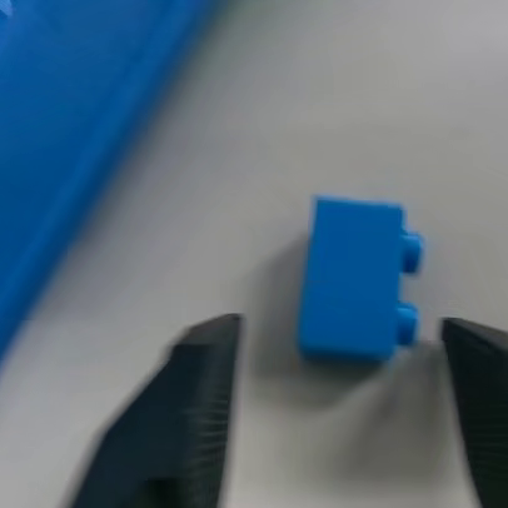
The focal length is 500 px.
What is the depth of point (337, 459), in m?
0.103
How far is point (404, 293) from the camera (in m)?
0.112
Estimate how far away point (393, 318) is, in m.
0.095
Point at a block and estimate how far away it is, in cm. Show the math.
Position in the image: (353, 282)
Edges: (355, 360), (367, 202)
Apparent span = sqrt((367 - 355)^2 + (360 - 202)^2) = 158 px
Physical span ≈ 3.3 cm
Distance = focal length * physical span / apparent span = 500 * 3.3 / 158 = 10.4 cm
